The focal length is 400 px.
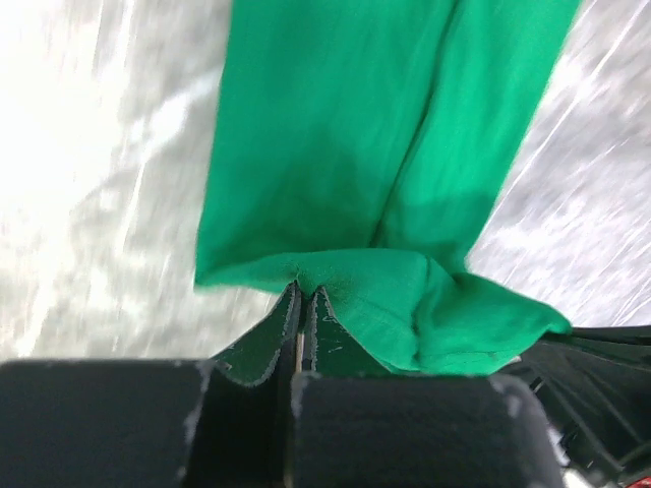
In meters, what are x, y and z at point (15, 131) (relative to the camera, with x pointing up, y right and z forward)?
(0.052, -0.138, 0.176)

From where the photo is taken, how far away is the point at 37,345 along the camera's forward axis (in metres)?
0.231

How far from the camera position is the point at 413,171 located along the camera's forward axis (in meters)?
0.269

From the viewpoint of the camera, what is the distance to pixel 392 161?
0.260m

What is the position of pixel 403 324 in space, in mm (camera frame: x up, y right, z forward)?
(-38, 38, 193)

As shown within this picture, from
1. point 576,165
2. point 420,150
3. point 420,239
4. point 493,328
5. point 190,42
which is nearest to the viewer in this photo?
point 190,42

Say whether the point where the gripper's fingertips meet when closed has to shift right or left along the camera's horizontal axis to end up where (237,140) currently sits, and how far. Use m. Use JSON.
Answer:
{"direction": "left", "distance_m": 0.041}

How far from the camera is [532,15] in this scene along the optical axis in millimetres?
248

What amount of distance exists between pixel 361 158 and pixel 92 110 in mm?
148

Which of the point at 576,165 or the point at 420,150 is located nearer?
the point at 420,150

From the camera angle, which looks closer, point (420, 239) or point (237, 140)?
point (237, 140)

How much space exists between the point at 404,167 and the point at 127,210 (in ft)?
0.564

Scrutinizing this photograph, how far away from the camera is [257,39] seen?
7.62 inches

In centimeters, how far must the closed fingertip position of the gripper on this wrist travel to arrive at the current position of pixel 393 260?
6.8

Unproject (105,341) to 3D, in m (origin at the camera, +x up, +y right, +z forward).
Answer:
(-0.059, -0.137, 0.248)

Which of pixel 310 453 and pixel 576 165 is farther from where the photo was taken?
pixel 576 165

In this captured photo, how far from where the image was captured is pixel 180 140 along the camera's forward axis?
206mm

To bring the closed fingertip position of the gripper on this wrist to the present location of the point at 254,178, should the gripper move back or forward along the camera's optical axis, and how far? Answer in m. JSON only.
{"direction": "forward", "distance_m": 0.081}

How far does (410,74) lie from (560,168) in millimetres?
182

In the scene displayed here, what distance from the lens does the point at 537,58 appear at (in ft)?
0.867

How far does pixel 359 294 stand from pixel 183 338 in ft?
0.493

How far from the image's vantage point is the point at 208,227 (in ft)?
0.764

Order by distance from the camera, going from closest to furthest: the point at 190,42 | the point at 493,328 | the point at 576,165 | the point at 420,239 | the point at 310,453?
the point at 310,453 → the point at 190,42 → the point at 493,328 → the point at 420,239 → the point at 576,165

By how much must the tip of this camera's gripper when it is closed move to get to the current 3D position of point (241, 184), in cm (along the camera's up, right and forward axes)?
(5.3, -4.1, 7.9)

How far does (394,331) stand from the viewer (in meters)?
0.190

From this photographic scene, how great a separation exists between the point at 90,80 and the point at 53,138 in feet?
0.107

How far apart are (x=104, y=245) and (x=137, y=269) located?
0.024 meters
